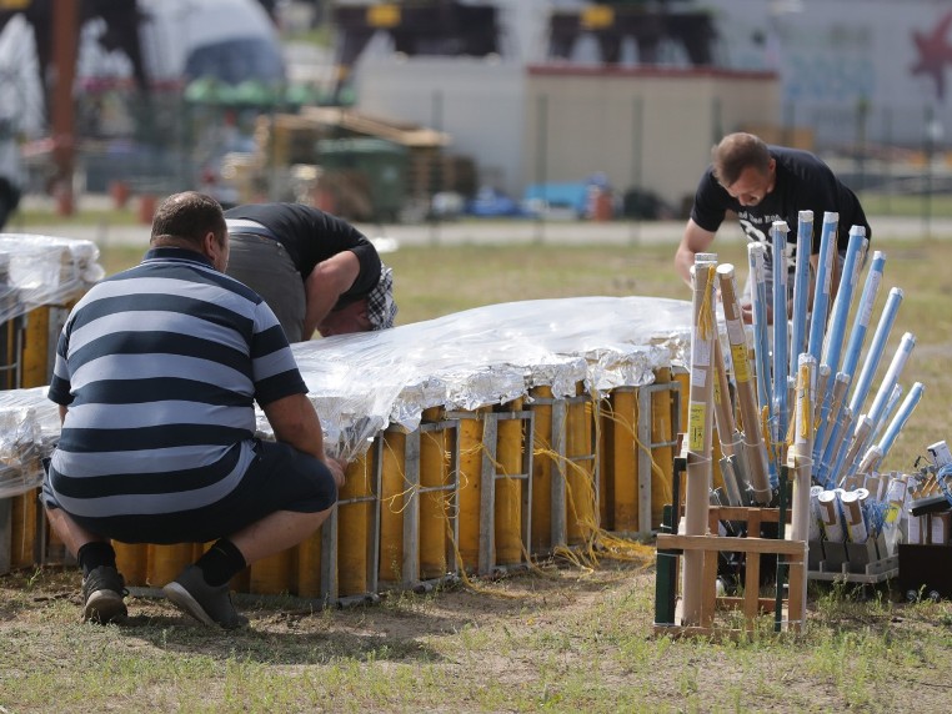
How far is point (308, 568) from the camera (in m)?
12.344
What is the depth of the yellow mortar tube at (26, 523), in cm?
1318.0
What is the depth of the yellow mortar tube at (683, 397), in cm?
1550.8
